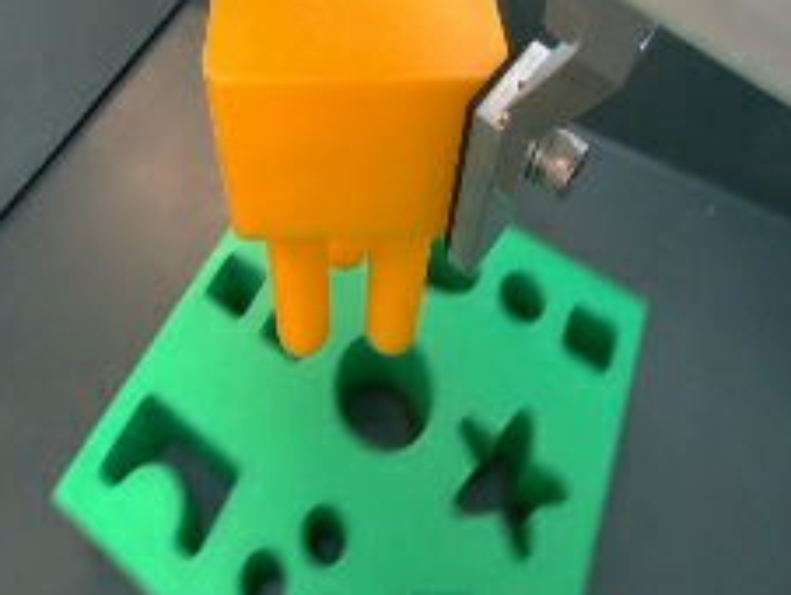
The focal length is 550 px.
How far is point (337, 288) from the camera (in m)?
0.312
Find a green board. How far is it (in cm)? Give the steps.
Pixel: (348, 519)
Opposite edges: (75, 463), (610, 463)
Size in the image = 610 - 75 = 535 px
Actual size ≈ 26.3 cm
Depth = focal length · actual size / size in the image = 550 · 26.3 / 535 = 27.0 cm
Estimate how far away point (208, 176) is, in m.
0.414
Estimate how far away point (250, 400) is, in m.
0.281
